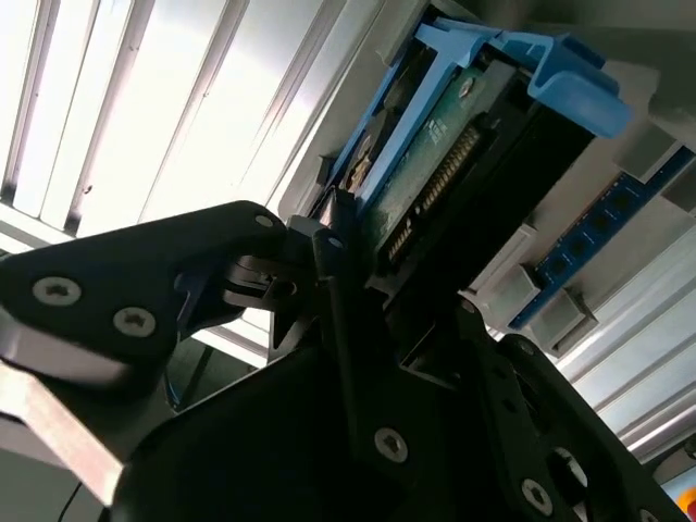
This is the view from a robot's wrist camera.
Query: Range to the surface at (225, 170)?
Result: 254 millimeters
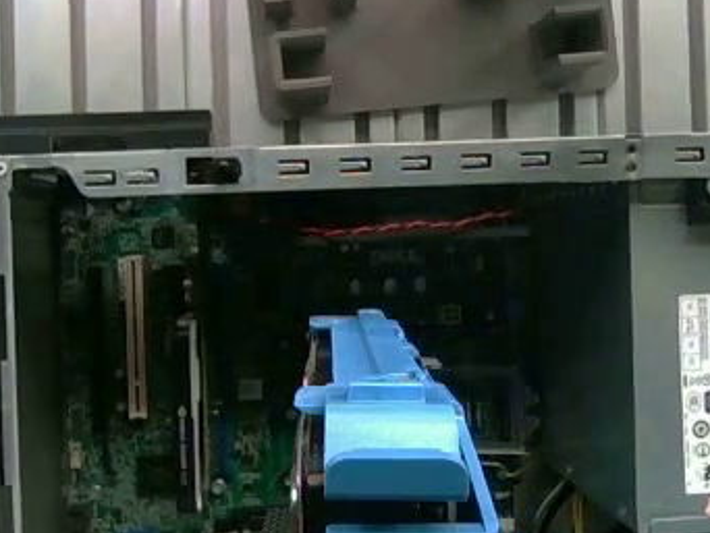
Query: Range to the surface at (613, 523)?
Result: 483 millimeters
